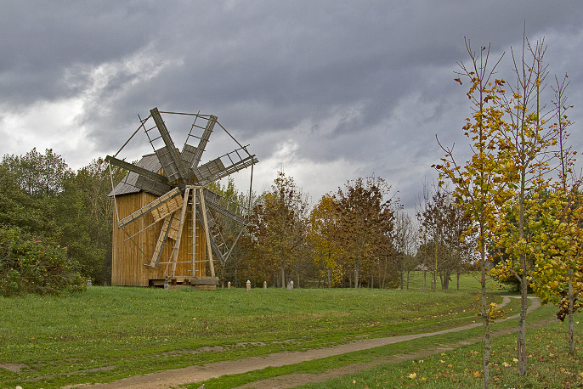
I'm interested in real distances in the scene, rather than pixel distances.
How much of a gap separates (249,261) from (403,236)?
18.3 metres

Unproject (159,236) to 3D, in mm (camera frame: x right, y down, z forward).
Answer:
(-8784, 2816, 32419)

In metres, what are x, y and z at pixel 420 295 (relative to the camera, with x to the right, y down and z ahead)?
(10.30, 8.06, 38.03)

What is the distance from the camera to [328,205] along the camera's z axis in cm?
5262

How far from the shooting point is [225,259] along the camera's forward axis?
34.4 meters

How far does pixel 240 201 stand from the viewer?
56068mm

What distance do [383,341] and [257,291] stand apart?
48.7 ft

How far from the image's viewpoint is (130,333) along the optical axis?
1735cm

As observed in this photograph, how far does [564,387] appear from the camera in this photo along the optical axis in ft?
30.8

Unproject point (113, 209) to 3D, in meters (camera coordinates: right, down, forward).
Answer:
(-13.74, 1.17, 37.80)

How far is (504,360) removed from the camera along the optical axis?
12564 millimetres

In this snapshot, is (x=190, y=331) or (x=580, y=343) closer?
(x=580, y=343)

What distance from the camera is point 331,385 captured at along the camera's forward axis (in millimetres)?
10327

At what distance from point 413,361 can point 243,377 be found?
16.0 ft

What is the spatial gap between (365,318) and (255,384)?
15.4 meters

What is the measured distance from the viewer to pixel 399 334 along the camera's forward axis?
2053 cm

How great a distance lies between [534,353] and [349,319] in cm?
1221

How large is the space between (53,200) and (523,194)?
30.8 meters

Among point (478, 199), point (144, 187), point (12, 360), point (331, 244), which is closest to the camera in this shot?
point (478, 199)

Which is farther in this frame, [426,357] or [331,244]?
[331,244]

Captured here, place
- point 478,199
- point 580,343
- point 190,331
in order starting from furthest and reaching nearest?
1. point 190,331
2. point 580,343
3. point 478,199

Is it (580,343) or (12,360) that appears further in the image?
(580,343)

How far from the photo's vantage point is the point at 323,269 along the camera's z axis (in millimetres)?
53971
